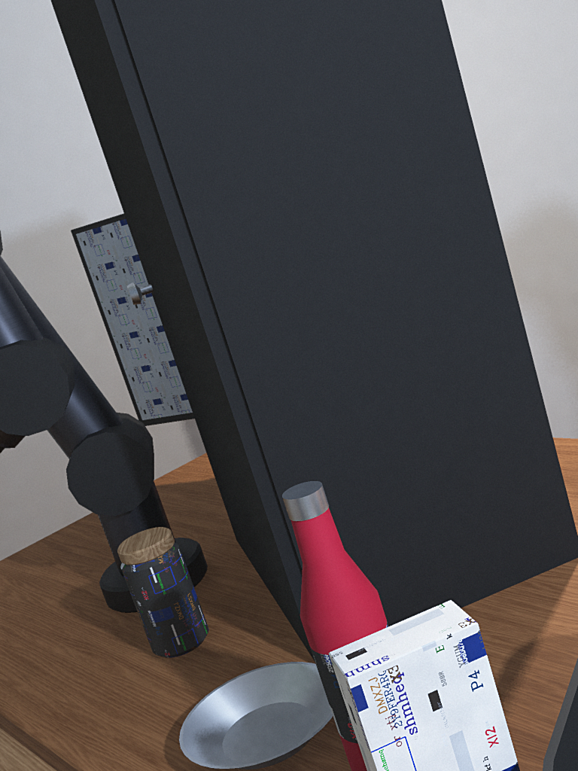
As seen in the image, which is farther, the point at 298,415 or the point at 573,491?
the point at 573,491

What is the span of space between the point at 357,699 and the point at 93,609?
27.52 inches

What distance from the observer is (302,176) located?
0.818m

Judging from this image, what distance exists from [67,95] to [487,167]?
57.66 inches

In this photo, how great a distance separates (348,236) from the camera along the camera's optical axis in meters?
0.837

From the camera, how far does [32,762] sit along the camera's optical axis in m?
2.745

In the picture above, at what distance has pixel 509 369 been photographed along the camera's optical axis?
896 millimetres

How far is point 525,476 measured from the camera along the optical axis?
36.11 inches

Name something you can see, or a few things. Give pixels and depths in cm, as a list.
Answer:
- jar (162, 592): 98.1 cm

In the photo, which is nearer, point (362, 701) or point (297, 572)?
point (362, 701)

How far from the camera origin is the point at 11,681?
1067 millimetres

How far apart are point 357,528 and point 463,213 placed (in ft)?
0.997

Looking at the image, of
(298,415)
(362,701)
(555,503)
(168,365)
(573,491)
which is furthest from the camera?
(168,365)

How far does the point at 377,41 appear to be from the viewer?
817 mm

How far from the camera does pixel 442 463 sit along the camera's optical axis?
2.930 feet

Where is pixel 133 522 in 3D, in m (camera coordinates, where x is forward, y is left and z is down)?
(1.142, 0.186, 0.164)

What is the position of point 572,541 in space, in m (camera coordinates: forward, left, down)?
(0.942, -0.280, 0.154)

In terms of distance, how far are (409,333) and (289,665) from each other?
0.322 metres
